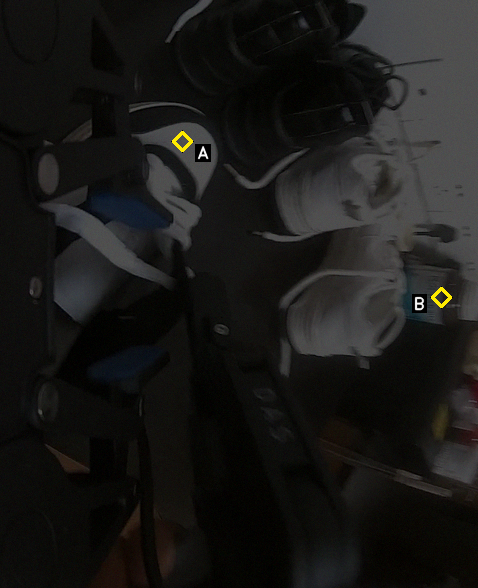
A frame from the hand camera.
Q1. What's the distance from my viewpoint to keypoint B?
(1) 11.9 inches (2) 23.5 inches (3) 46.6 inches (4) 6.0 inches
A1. (2)

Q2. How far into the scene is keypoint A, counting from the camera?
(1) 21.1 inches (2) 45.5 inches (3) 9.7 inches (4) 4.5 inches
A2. (3)

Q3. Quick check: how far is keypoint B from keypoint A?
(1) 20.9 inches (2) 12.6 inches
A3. (1)

